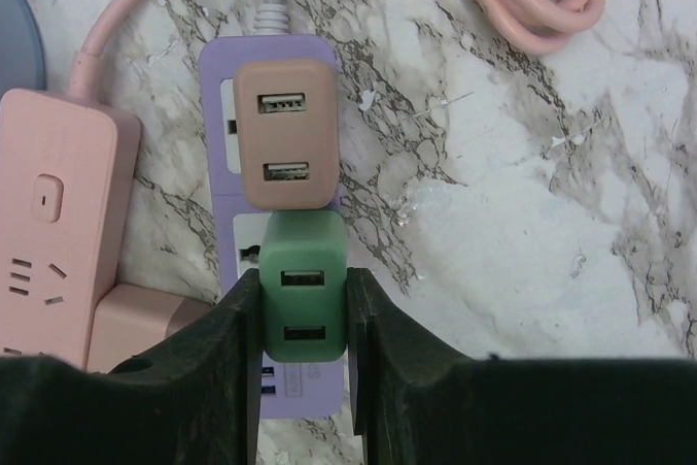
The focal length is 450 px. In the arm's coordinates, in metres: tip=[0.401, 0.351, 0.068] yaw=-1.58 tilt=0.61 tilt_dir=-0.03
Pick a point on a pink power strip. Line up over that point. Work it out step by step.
Pink power strip: at (67, 139)
Going straight down, the gripper lands at: (309, 275)
Gap right in the image ≈ -0.089 m
Gap up in the image ≈ 0.042 m
Image right, in the arm's axes = (cos(yaw), sin(yaw)) = (cos(-1.58), sin(-1.58)) = (-0.009, -1.000)
Image up, in the arm's axes = (-sin(yaw), cos(yaw)) = (1.000, -0.009)
Move = gap right × image right + gap up × image up = -0.089 × (-0.009, -1.000) + 0.042 × (1.000, -0.009) = (0.043, 0.089) m
New position = tip + move = (0.401, 0.351) + (0.043, 0.089) = (0.444, 0.440) m
Distance to move = √(0.043² + 0.089²) = 0.099 m
Lined up before moving (within 0.02 m)? 0.099 ≥ 0.02, so no
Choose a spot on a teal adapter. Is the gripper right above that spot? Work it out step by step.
Teal adapter: at (303, 253)
Going straight down, the gripper lands at: (309, 275)
Gap right in the image ≈ -0.001 m
Gap up in the image ≈ 0.015 m
Image right, in the arm's axes = (cos(yaw), sin(yaw)) = (cos(-1.58), sin(-1.58)) = (-0.009, -1.000)
Image up, in the arm's axes = (-sin(yaw), cos(yaw)) = (1.000, -0.009)
Move = gap right × image right + gap up × image up = -0.001 × (-0.009, -1.000) + 0.015 × (1.000, -0.009) = (0.015, 0.001) m
New position = tip + move = (0.401, 0.351) + (0.015, 0.001) = (0.416, 0.352) m
Distance to move = √(0.015² + 0.001²) = 0.015 m
Lined up (within 0.02 m)? 0.015 < 0.02, so yes
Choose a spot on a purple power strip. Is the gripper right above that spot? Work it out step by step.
Purple power strip: at (303, 385)
Going straight down, the gripper lands at: (309, 275)
Gap right in the image ≈ -0.003 m
Gap up in the image ≈ -0.063 m
Image right, in the arm's axes = (cos(yaw), sin(yaw)) = (cos(-1.58), sin(-1.58)) = (-0.009, -1.000)
Image up, in the arm's axes = (-sin(yaw), cos(yaw)) = (1.000, -0.009)
Move = gap right × image right + gap up × image up = -0.003 × (-0.009, -1.000) + (-0.063) × (1.000, -0.009) = (-0.063, 0.004) m
New position = tip + move = (0.401, 0.351) + (-0.063, 0.004) = (0.338, 0.355) m
Distance to move = √((-0.063)² + 0.004²) = 0.063 m
Lined up (within 0.02 m)? 0.063 ≥ 0.02, so no
